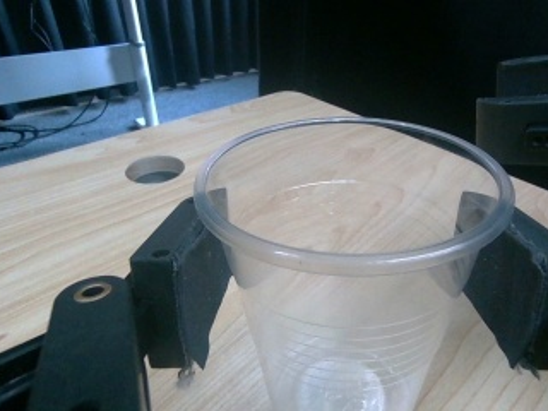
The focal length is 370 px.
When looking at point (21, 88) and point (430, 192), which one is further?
point (21, 88)

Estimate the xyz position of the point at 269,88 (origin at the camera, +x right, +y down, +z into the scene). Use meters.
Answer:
(-0.012, -0.438, 1.389)

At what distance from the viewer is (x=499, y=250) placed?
0.240 feet

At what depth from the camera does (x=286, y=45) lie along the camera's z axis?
4.267ft

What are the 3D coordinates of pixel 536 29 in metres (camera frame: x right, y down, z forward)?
(0.652, -0.436, 0.857)

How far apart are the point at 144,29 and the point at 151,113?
0.621 metres

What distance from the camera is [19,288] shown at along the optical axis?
0.749 ft

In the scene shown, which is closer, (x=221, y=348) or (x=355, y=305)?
(x=355, y=305)

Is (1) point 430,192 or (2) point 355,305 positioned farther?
(1) point 430,192

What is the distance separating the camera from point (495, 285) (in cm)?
7.4

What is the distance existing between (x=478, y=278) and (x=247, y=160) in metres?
0.063

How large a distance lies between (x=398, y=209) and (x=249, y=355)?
12.1cm

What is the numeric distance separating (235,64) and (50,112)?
107.5 cm

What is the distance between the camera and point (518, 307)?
6.8 centimetres

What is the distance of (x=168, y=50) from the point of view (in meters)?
2.078

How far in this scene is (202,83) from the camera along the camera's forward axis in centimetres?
231.0

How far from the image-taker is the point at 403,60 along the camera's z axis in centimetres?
116.2
